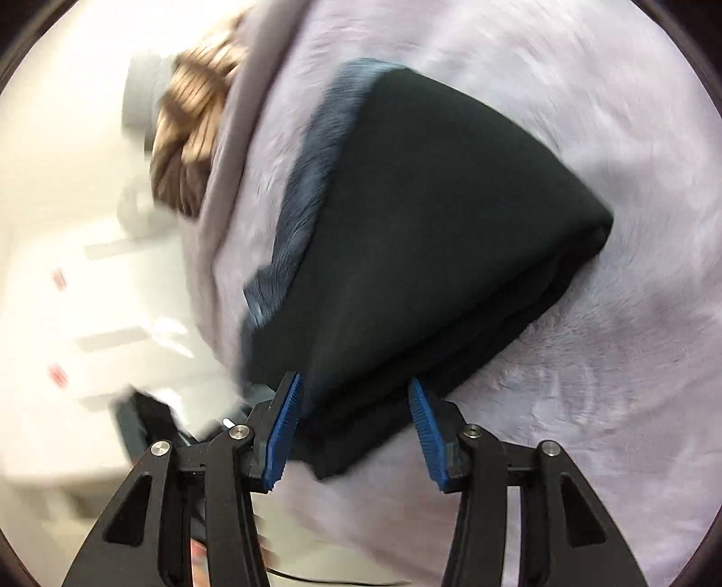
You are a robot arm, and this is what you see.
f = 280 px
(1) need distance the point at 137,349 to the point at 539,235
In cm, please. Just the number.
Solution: 185.1
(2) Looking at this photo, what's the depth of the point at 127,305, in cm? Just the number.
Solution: 134.1
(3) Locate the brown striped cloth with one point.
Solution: 189,131
